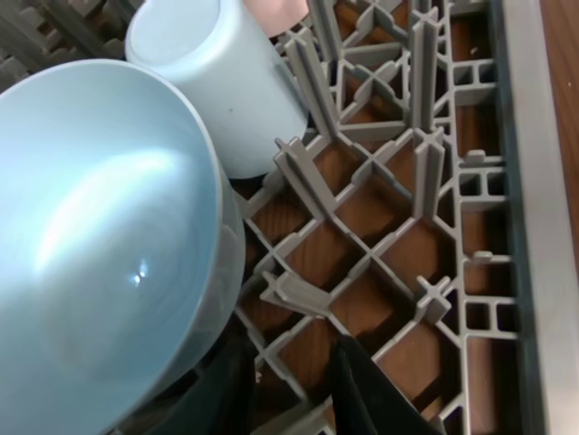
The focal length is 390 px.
[request] Depth order question: does the point at (x=376, y=340) come after the point at (x=264, y=62) going away from the camera? Return a boolean.
[reply] true
[request] Depth-wise, the point at (x=541, y=286) or the point at (x=434, y=357): which comes first?
[reply] the point at (x=541, y=286)
[request] distance from camera to the point at (x=71, y=178) in cm?
[reply] approximately 15.4 cm
[request] Estimate the camera's range to the point at (x=88, y=109). (in cm)
[reply] approximately 14.0 cm
[request] I want to know how far the point at (x=29, y=306) is from the camera. (in cm)
[reply] approximately 14.8 cm
